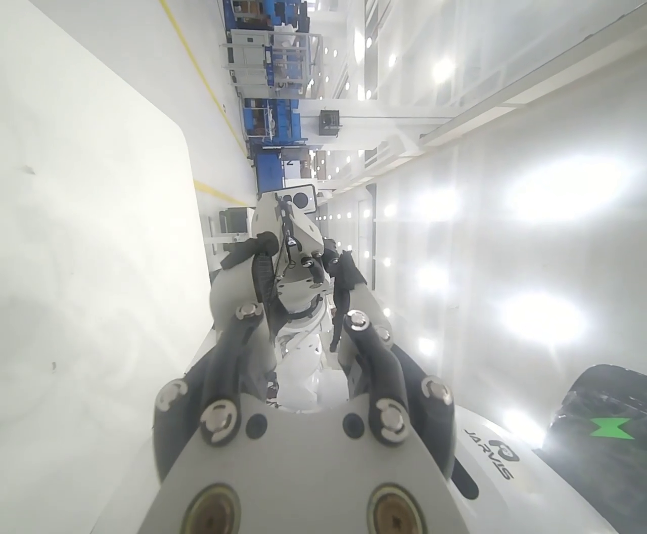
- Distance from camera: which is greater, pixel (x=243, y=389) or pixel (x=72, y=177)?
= pixel (x=72, y=177)
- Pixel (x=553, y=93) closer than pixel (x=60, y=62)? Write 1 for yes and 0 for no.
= 0
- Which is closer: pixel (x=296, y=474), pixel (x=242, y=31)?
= pixel (x=296, y=474)
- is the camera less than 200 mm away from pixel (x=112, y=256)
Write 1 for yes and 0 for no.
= 0
